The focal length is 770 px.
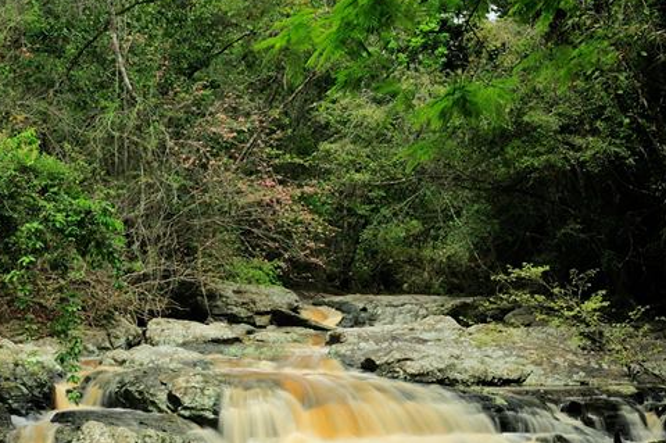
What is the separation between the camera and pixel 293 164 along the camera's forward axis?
24336 mm

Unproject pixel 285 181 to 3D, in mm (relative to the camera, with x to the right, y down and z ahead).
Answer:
(-1444, -1155, 22835)

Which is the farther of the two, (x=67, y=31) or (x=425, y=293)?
(x=425, y=293)

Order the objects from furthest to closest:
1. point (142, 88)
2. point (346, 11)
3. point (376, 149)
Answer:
point (376, 149) → point (142, 88) → point (346, 11)

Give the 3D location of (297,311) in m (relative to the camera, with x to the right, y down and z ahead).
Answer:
(-0.94, 2.34, 19.80)

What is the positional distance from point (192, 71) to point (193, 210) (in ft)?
16.4

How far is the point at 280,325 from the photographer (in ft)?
61.9

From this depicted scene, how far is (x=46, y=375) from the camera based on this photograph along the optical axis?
1145cm

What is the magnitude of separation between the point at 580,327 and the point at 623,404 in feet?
15.5

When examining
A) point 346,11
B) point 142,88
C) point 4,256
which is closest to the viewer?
point 346,11

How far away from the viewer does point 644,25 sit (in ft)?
35.3

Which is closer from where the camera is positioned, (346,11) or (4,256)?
(346,11)

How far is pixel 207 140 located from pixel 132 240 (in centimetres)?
329

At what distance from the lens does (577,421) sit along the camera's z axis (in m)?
12.4

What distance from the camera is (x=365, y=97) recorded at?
22.5 metres

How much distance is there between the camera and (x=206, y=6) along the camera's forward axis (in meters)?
20.5

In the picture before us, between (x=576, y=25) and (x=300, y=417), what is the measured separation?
6.64 meters

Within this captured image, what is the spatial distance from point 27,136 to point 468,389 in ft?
26.9

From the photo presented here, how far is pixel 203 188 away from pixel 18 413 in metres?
7.64

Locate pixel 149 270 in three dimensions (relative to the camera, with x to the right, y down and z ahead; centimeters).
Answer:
(-335, 88, 1377)

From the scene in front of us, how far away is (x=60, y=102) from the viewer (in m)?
17.6

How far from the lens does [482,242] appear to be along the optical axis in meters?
21.4

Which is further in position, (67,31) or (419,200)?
(419,200)
